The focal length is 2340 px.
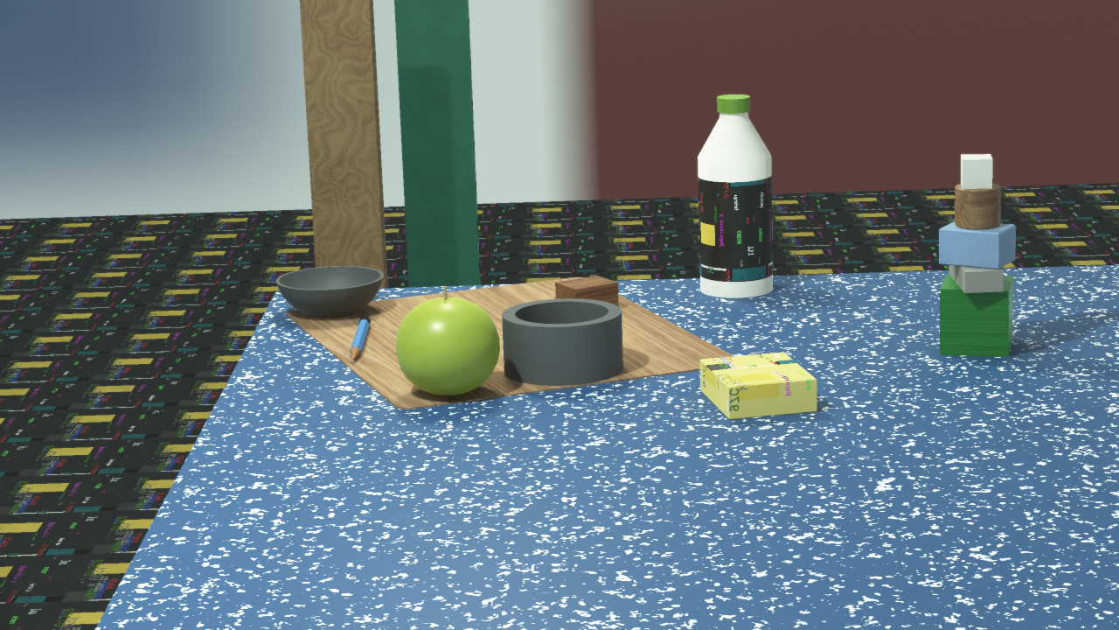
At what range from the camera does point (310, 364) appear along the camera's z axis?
1953mm

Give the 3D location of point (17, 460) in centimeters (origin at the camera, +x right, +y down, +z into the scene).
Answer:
(-100.1, 26.9, 431.8)

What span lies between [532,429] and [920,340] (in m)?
0.393

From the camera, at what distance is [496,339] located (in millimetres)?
1827

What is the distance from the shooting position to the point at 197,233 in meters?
6.321

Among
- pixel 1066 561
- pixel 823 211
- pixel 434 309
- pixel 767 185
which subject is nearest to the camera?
pixel 1066 561

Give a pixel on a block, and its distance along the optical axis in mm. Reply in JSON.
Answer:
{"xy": [976, 171], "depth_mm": 1888}

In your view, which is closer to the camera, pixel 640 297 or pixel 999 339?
pixel 999 339

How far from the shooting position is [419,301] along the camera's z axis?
2157 mm

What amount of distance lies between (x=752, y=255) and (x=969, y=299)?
0.281 metres

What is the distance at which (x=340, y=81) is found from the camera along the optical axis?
3.787m

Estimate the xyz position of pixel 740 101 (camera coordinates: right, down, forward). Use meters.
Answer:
(0.164, -0.193, 2.110)

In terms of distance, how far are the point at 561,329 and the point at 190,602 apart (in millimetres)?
514

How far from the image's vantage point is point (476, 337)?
1807 millimetres

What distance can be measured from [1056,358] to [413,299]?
1.984ft

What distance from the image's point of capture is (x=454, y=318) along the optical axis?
1.806 m

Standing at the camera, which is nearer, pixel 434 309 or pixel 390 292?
pixel 434 309

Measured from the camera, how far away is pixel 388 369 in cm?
192.3
